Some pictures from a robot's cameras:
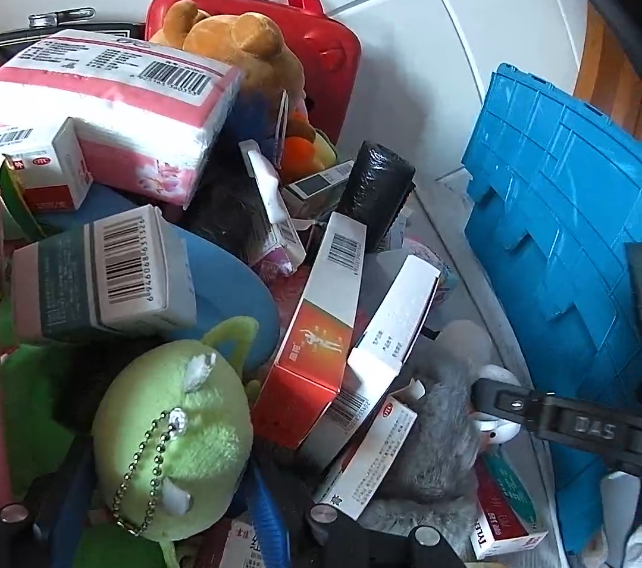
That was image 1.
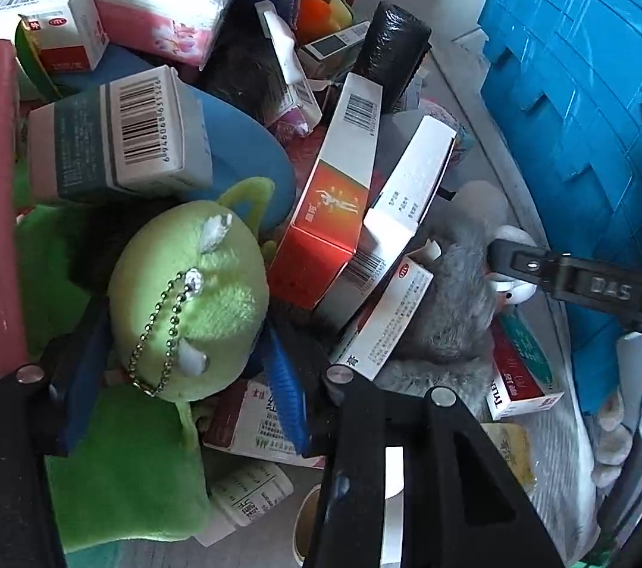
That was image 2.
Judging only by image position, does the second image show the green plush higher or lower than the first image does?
higher
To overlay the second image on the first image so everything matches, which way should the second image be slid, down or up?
down
